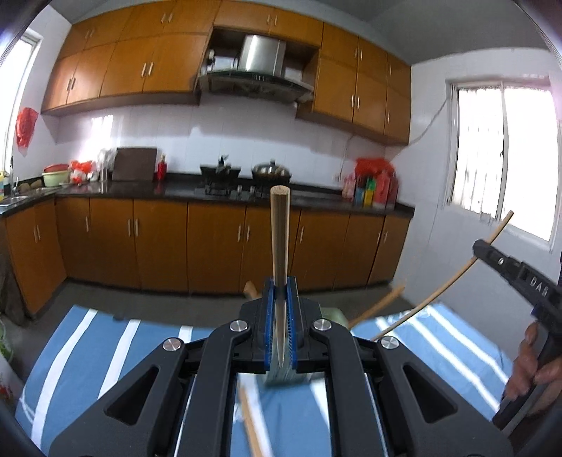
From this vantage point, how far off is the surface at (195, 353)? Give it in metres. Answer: Its depth is about 0.067 m.
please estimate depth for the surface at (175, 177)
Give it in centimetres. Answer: Approximately 167.3 cm.
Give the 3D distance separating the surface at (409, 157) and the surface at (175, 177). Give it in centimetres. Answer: It comes to 223.9 cm.
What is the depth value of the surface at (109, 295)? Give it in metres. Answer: 1.195 m.
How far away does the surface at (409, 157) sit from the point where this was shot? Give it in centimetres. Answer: 184.9 cm.
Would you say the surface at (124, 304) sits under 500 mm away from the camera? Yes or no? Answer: no
